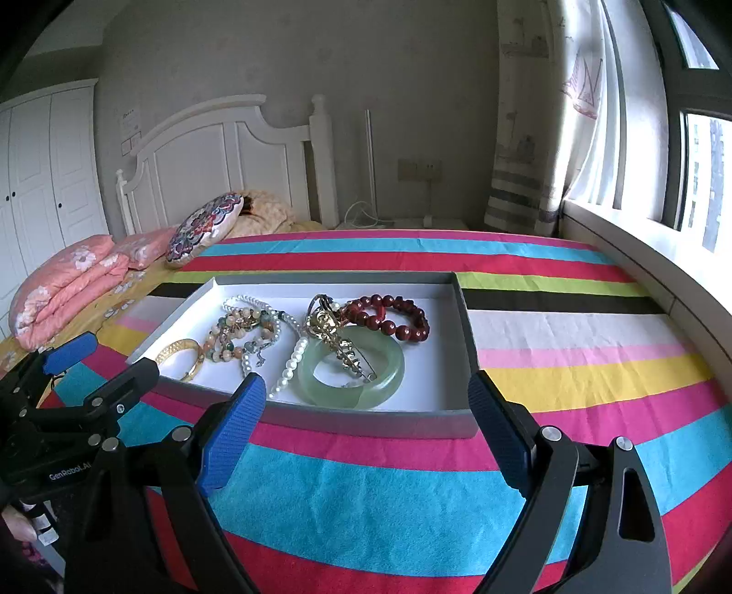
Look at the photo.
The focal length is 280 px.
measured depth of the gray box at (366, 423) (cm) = 15.2
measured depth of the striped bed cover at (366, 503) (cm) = 12.5
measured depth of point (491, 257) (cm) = 39.2
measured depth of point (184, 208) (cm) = 124.9
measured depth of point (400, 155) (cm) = 101.4
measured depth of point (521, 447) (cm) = 6.2
